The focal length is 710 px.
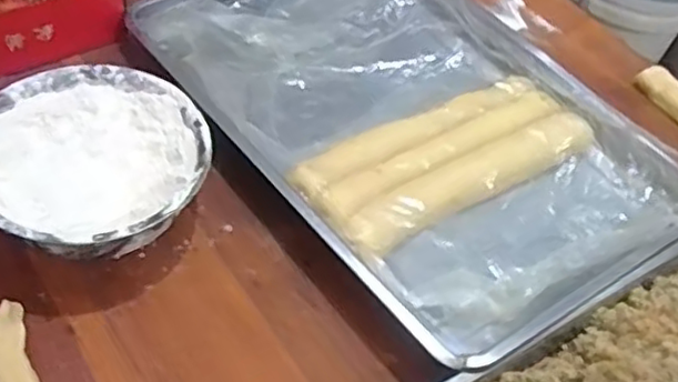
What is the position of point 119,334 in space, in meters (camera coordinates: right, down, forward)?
(-0.195, 0.128, 0.614)

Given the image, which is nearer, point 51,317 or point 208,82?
point 51,317

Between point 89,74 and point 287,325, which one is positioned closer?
point 287,325

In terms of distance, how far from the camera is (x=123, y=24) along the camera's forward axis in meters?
0.85

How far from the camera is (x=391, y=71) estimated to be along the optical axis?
2.946 ft

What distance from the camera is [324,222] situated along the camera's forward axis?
67.9 cm

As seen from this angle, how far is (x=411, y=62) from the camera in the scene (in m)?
0.91

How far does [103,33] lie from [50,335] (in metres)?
0.40

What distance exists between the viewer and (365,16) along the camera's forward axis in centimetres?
92.7

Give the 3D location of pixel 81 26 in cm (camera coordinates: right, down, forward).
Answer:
(-30.4, -19.5, 82.8)

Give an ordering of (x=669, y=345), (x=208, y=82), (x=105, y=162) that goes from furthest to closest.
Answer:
(x=208, y=82) → (x=105, y=162) → (x=669, y=345)

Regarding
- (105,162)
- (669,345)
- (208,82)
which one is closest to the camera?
(669,345)

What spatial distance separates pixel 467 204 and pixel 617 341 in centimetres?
20.1

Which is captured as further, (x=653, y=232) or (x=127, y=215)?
(x=653, y=232)

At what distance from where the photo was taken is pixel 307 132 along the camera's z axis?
2.706 ft

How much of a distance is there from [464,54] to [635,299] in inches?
14.66

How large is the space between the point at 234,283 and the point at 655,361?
0.37m

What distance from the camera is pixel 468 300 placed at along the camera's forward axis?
25.91 inches

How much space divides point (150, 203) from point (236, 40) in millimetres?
276

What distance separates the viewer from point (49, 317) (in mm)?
619

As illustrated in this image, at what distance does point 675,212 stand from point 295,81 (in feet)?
1.43

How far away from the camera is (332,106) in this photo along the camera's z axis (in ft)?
2.79

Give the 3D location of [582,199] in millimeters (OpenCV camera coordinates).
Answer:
(259, 10, 790)
